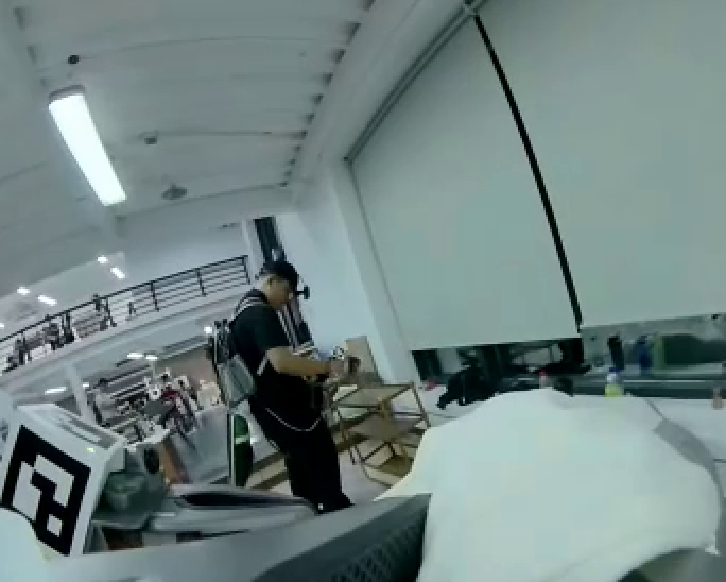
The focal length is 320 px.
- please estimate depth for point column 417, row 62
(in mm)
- roughly 1922 mm
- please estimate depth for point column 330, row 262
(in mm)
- roughly 3420 mm
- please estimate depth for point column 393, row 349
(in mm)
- roughly 2838 mm
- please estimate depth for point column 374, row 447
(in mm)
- roughly 2622 mm
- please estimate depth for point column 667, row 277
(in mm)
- roughly 872 mm
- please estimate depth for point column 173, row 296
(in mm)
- roughly 7070 mm
